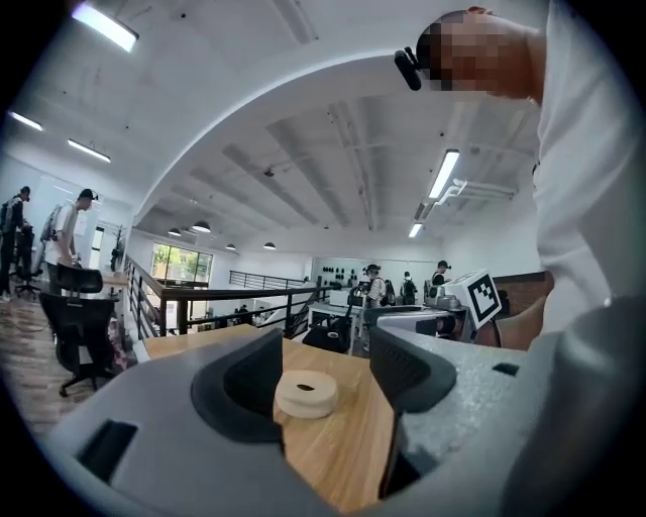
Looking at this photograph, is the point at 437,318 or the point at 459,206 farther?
the point at 459,206

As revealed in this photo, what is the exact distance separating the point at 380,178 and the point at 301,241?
4199 millimetres

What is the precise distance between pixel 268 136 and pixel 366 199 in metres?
2.713

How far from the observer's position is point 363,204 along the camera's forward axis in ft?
13.625

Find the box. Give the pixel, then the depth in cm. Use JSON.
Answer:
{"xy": [307, 393], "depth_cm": 39.5}

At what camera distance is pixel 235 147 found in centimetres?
259.2

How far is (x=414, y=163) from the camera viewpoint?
237.0cm

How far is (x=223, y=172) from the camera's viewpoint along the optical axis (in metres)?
3.381

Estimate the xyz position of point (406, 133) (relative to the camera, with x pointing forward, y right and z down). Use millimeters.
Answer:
(1824, 1233, -1885)

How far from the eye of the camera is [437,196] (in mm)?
2339

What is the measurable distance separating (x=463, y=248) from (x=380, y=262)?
2.833 meters

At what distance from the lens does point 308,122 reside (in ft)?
6.599

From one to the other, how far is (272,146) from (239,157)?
930 mm

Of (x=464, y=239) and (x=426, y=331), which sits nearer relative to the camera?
(x=426, y=331)

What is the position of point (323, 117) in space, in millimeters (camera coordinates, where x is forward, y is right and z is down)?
(1892, -42, -2147)

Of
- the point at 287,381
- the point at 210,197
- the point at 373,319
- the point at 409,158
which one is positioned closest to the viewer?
the point at 373,319

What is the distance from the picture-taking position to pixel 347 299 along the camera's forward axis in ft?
8.283

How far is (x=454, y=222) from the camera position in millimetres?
3772
